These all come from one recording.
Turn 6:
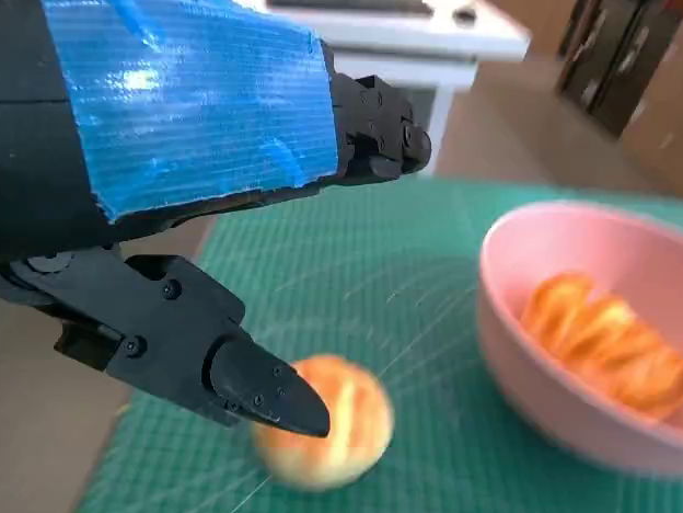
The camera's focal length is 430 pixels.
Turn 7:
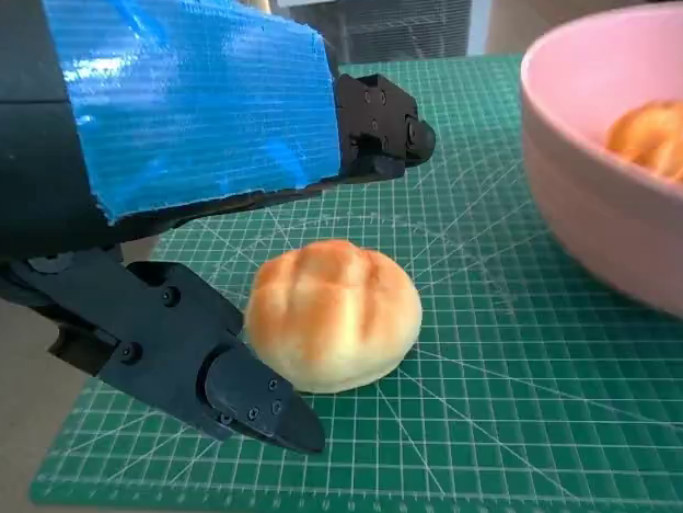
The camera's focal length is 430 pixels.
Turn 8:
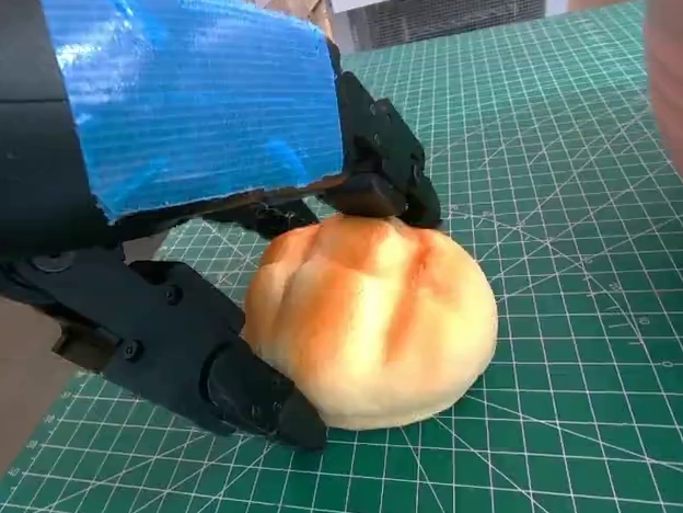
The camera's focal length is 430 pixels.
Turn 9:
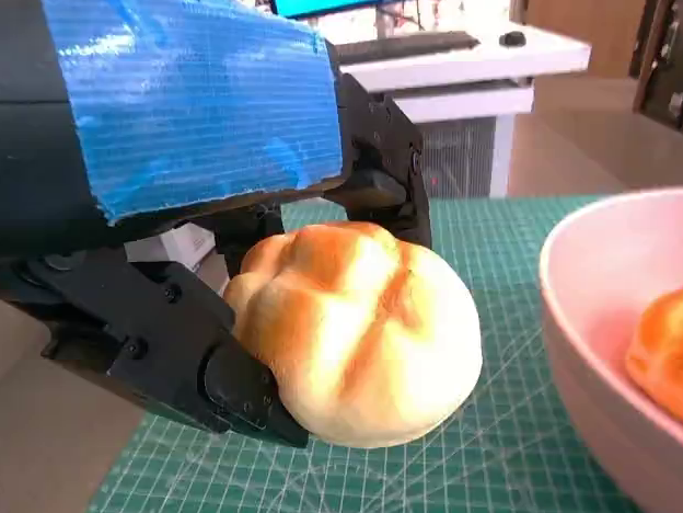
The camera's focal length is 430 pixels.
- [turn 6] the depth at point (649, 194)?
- It's 194.5 cm away.
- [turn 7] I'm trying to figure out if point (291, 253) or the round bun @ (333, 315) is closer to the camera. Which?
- The round bun @ (333, 315) is in front.
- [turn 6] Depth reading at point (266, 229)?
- Somewhere near 42.3 cm.
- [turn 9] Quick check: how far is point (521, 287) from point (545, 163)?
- They're about 209.1 cm apart.
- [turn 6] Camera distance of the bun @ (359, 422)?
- Roughly 23.0 cm.
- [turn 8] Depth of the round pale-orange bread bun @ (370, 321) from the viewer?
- That's 11.0 cm.
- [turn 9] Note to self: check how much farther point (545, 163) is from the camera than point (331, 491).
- About 194.8 cm.
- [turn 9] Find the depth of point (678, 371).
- Estimated at 18.5 cm.
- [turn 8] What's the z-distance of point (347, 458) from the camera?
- It's roughly 12.5 cm from the lens.
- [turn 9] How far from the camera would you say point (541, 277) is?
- 16.8 cm or so.
